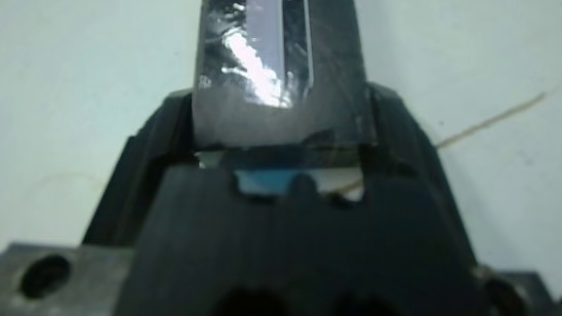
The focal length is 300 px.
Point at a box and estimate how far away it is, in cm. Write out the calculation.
Position in the image: (281, 80)
Opposite edges: (199, 33), (354, 19)
Apparent size = sqrt((354 - 199)**2 + (33 - 19)**2) = 156 px
Physical size ~ 5.3 cm
Distance = focal length * physical size / apparent size = 300 * 5.3 / 156 = 10.2 cm
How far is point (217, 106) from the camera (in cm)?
9.4
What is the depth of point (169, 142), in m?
0.081
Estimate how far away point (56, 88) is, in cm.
14.3
